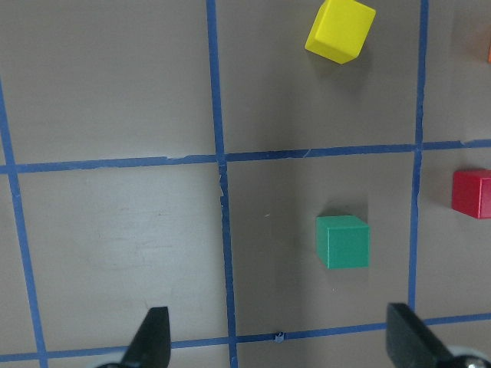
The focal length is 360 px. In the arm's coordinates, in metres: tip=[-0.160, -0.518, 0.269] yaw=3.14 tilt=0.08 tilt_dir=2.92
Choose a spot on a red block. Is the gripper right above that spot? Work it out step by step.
Red block: pixel (471, 193)
Where the gripper would land: (241, 203)
Error right in the image ≈ 0.269 m
Error up in the image ≈ 0.009 m
Image right, in the arm's axes = (cos(yaw), sin(yaw)) = (cos(3.14), sin(3.14)) = (-1.000, 0.002)
Image up, in the arm's axes = (-sin(yaw), cos(yaw)) = (-0.002, -1.000)
Move = error right × image right + error up × image up = 0.269 × (-1.000, 0.002) + 0.009 × (-0.002, -1.000) = (-0.269, -0.008) m
Goal = tip + move = (-0.160, -0.518) + (-0.269, -0.008) = (-0.429, -0.526) m
Length of the move = √((-0.269)² + (-0.008)²) = 0.269 m
Lined up (within 0.02 m)? 0.269 ≥ 0.02, so no
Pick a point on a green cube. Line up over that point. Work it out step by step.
Green cube: pixel (343, 235)
Where the gripper would land: (241, 203)
Error right in the image ≈ 0.110 m
Error up in the image ≈ -0.032 m
Image right, in the arm's axes = (cos(yaw), sin(yaw)) = (cos(3.14), sin(3.14)) = (-1.000, 0.002)
Image up, in the arm's axes = (-sin(yaw), cos(yaw)) = (-0.002, -1.000)
Move = error right × image right + error up × image up = 0.110 × (-1.000, 0.002) + (-0.032) × (-0.002, -1.000) = (-0.110, 0.032) m
Goal = tip + move = (-0.160, -0.518) + (-0.110, 0.032) = (-0.270, -0.486) m
Length of the move = √((-0.110)² + 0.032²) = 0.115 m
Already lined up (within 0.02 m)? 0.115 ≥ 0.02, so no
